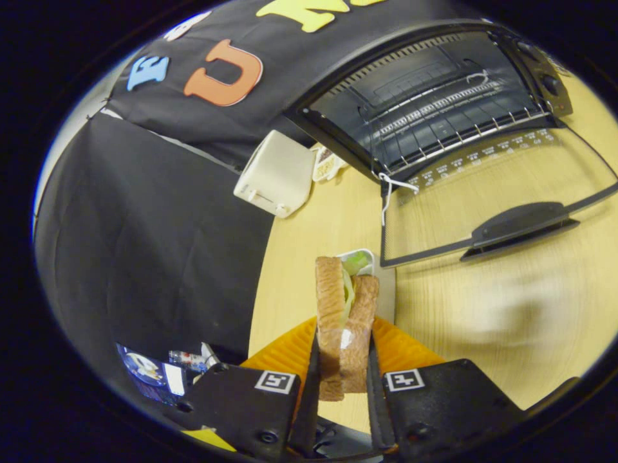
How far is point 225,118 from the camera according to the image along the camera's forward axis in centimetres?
60.1

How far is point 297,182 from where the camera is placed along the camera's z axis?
17.94 inches

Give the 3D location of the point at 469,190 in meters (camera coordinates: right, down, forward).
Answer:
(0.161, -0.050, 0.160)

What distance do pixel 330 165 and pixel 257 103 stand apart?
0.420 meters

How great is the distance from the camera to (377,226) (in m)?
0.251

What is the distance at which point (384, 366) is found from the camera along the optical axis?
0.070m

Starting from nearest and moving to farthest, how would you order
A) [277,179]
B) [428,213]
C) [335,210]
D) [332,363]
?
[332,363] < [428,213] < [335,210] < [277,179]

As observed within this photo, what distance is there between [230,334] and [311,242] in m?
0.679

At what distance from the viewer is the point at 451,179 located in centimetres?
18.5

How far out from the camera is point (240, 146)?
0.718 metres

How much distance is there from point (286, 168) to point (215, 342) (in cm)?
79.7

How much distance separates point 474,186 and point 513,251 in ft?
0.293

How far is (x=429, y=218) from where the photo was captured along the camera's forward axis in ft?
0.629

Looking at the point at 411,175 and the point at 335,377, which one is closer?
the point at 335,377

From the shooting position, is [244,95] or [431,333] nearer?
[431,333]

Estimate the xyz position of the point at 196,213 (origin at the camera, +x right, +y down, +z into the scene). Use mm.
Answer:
(-467, -85, 759)

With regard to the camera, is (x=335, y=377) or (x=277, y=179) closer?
(x=335, y=377)

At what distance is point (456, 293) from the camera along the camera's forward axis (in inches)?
5.36

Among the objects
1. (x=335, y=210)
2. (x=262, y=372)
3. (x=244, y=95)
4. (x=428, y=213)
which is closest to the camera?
(x=262, y=372)

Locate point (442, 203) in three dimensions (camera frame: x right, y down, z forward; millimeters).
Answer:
(139, -35, 184)

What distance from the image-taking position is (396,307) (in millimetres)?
182

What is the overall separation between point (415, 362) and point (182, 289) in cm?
83.9

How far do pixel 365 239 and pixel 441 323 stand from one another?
0.504 ft
